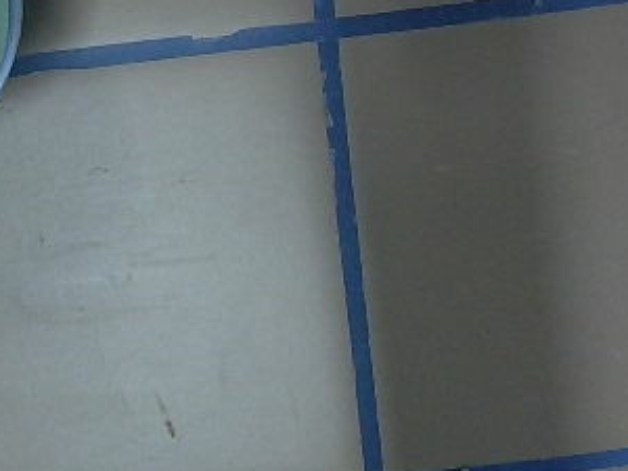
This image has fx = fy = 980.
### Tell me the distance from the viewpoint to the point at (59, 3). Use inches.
18.6in or so.

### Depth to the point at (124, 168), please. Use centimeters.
About 50.0cm from the camera.

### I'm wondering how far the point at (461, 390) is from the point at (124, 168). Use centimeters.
Somewhere around 21.9cm.

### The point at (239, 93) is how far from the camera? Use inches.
Somewhere near 19.2in.

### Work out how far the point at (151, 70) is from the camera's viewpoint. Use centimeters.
Maybe 48.4cm.

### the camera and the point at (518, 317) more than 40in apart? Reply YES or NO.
NO

